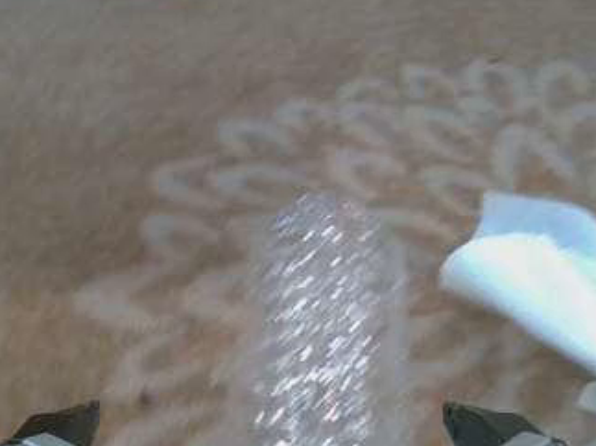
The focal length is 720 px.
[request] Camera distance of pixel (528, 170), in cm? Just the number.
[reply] 40.9
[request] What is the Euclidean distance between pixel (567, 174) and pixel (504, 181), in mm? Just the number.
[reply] 35
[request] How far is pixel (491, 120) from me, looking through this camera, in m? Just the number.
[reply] 0.449
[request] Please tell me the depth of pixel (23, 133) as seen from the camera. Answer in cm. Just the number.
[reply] 44.7
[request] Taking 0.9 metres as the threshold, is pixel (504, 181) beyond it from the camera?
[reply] No.
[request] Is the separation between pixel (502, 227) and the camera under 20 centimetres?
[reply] No.
